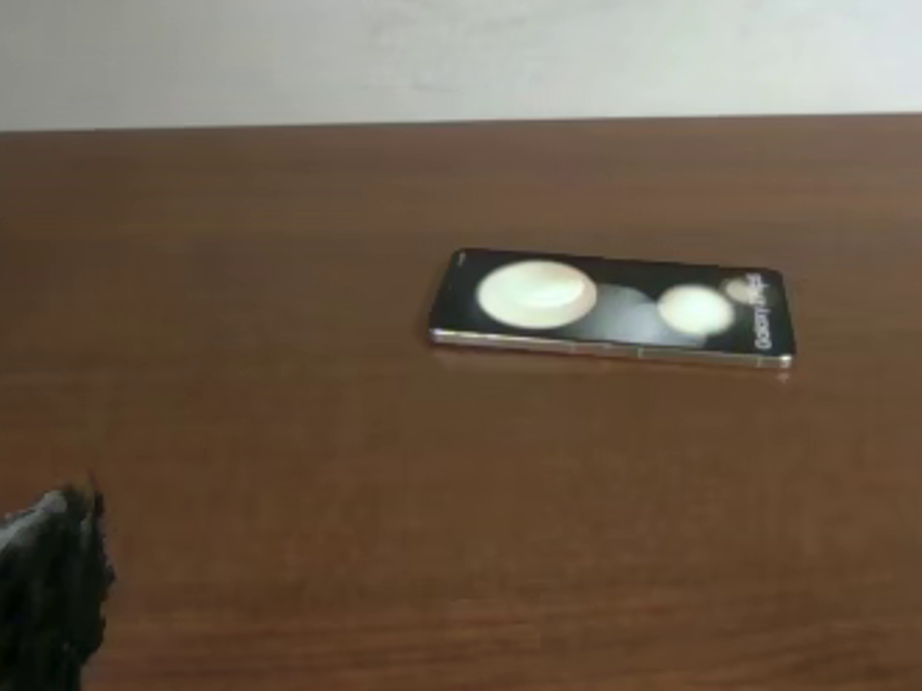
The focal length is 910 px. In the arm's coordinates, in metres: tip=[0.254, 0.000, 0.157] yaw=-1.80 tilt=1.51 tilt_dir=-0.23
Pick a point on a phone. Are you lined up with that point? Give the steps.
Phone: at (536, 302)
Where the gripper would land if lowered vertically: below the picture
Gap right in the picture ≈ -0.008 m
Gap up in the picture ≈ 0.299 m
Picture right, in the arm's axes = (cos(yaw), sin(yaw)) = (cos(-1.80), sin(-1.80)) = (-0.227, -0.974)
Picture up, in the arm's axes = (-sin(yaw), cos(yaw)) = (0.974, -0.227)
Move = gap right × picture right + gap up × picture up = -0.008 × (-0.227, -0.974) + 0.299 × (0.974, -0.227) = (0.293, -0.060) m
Goal = tip + move = (0.254, 0.000) + (0.293, -0.060) = (0.547, -0.060) m
Length of the move = √(0.293² + (-0.060)²) = 0.299 m
Lined up (within 0.02 m)? 0.299 ≥ 0.02, so no
